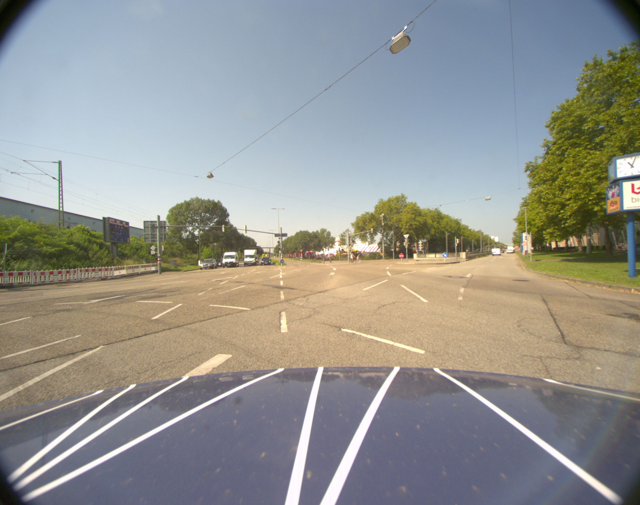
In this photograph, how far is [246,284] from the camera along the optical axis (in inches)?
456

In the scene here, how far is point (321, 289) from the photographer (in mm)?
9325

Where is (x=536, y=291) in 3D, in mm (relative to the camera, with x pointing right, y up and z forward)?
(8272, -1383, 8642)

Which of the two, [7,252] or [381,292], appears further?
[7,252]

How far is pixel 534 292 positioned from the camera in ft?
27.1

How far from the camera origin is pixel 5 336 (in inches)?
192

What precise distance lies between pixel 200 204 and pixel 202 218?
8.40ft

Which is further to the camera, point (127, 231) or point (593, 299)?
point (127, 231)

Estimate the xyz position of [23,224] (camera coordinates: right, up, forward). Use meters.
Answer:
(-25.67, 2.62, 19.40)

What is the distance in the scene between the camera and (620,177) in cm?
981

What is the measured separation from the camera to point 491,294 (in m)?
8.03

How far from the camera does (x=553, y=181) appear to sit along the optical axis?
21.2 metres

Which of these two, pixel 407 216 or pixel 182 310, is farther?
pixel 407 216

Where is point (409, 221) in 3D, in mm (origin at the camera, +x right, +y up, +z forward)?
(21368, 8159, 54784)

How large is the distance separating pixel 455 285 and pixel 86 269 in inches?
1124

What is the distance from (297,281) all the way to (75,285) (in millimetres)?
17863

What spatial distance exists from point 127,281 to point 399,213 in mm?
59001

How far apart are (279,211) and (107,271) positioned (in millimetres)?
25708

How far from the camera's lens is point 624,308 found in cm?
622

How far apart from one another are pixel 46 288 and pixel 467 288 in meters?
25.4

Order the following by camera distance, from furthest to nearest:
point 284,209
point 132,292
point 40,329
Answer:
point 284,209 > point 132,292 > point 40,329

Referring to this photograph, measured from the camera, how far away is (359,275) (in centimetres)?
1390

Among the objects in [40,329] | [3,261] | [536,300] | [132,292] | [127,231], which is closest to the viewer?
[40,329]
